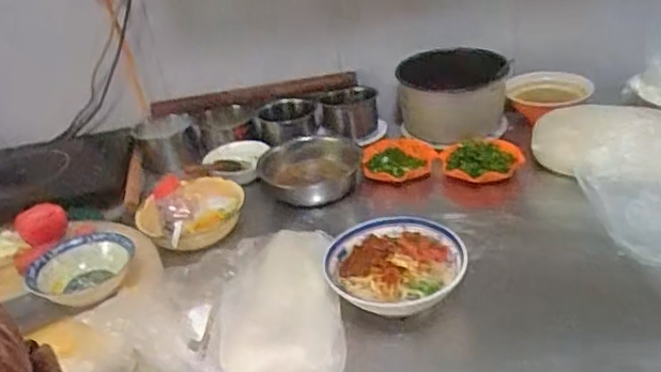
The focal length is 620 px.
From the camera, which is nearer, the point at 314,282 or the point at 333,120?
the point at 314,282

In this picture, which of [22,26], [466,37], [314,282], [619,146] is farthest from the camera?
[466,37]

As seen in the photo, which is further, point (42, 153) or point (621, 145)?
point (42, 153)

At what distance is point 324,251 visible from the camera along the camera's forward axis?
948 mm

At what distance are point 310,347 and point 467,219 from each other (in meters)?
0.438

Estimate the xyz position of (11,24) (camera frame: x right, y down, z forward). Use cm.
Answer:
(-64.7, -32.8, 125.5)

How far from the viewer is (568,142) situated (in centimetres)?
112.7

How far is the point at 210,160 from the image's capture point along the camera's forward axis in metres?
1.257

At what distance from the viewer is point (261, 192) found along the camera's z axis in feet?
3.941

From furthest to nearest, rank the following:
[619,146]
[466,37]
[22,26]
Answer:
[466,37]
[22,26]
[619,146]

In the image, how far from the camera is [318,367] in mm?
778

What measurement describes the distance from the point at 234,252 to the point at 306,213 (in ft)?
0.829

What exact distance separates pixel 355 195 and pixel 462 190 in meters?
0.212

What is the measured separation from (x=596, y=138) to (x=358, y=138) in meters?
0.452

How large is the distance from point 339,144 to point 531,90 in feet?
1.503

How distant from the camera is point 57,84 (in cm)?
130.5

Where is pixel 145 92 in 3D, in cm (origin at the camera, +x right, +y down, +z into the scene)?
(-40.3, -20.5, 135.3)

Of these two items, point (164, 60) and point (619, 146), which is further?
point (164, 60)

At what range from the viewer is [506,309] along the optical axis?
3.449 feet

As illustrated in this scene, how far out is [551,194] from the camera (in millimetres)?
1131

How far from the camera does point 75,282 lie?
92.9cm

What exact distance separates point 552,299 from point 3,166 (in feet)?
3.679

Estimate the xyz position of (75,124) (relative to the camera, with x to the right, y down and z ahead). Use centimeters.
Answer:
(-55.2, -13.3, 133.9)
